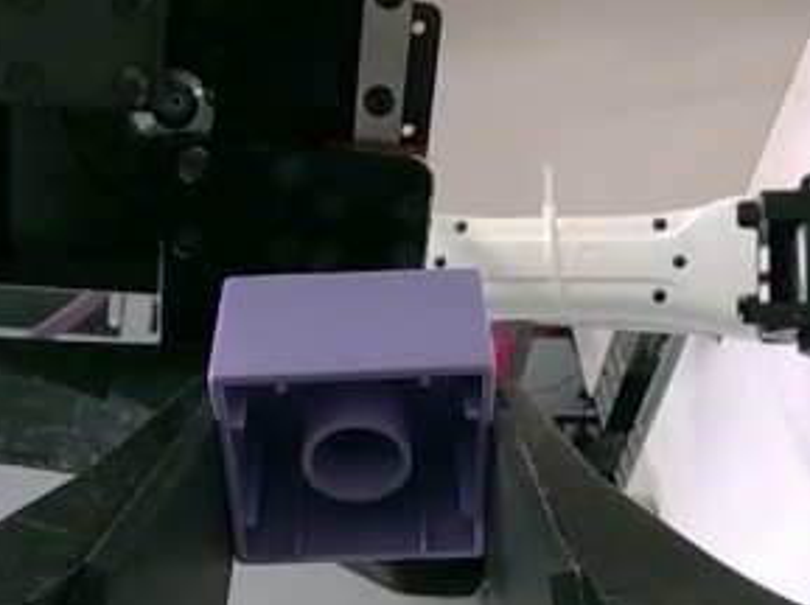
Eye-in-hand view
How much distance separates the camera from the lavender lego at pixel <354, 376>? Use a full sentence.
The camera sees the lavender lego at pixel <354, 376> at a depth of 12.3 centimeters.
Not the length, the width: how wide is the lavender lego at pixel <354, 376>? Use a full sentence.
Edge to edge, the lavender lego at pixel <354, 376> spans 3.1 centimeters.
